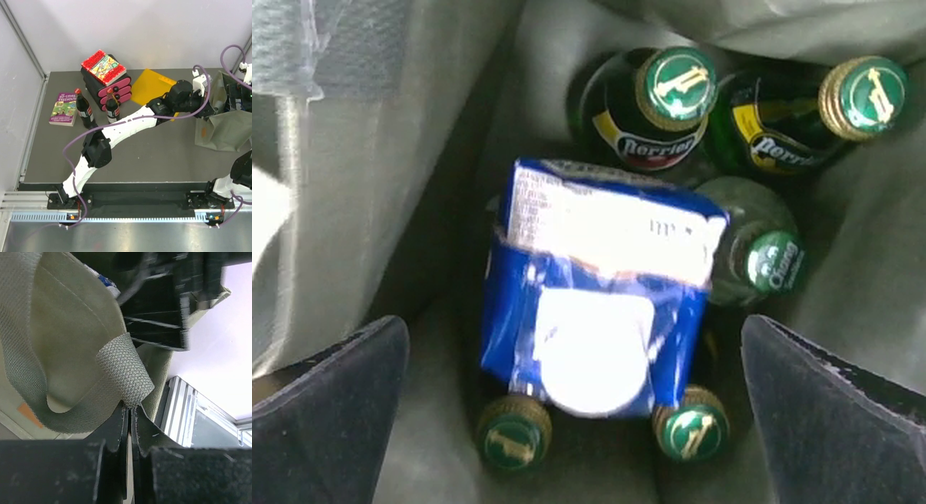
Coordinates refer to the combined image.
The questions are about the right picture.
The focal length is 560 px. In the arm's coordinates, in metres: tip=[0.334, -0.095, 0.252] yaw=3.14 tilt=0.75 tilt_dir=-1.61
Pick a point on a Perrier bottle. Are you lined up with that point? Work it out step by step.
Perrier bottle: at (652, 104)
Going straight down, the gripper lands at: (572, 320)
Gap right in the image ≈ 0.028 m
Gap up in the image ≈ 0.065 m
Image right, in the arm's axes = (cos(yaw), sin(yaw)) = (cos(3.14), sin(3.14)) = (-1.000, 0.002)
Image up, in the arm's axes = (-sin(yaw), cos(yaw)) = (-0.002, -1.000)
Move = gap right * image right + gap up * image up = 0.028 * (-1.000, 0.002) + 0.065 * (-0.002, -1.000) = (-0.028, -0.065) m
Target = tip + move = (0.334, -0.095) + (-0.028, -0.065) = (0.306, -0.160) m
Distance to move = sqrt((-0.028)^2 + (-0.065)^2) = 0.071 m
Lined up (within 0.02 m)? 0.071 >= 0.02, so no
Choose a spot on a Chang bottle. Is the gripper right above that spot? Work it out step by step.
Chang bottle: at (760, 253)
Going straight down, the gripper lands at: (572, 320)
Gap right in the image ≈ 0.074 m
Gap up in the image ≈ 0.010 m
Image right, in the arm's axes = (cos(yaw), sin(yaw)) = (cos(3.14), sin(3.14)) = (-1.000, 0.002)
Image up, in the arm's axes = (-sin(yaw), cos(yaw)) = (-0.002, -1.000)
Move = gap right * image right + gap up * image up = 0.074 * (-1.000, 0.002) + 0.010 * (-0.002, -1.000) = (-0.074, -0.010) m
Target = tip + move = (0.334, -0.095) + (-0.074, -0.010) = (0.260, -0.105) m
Distance to move = sqrt((-0.074)^2 + (-0.010)^2) = 0.075 m
Lined up (within 0.02 m)? 0.075 >= 0.02, so no
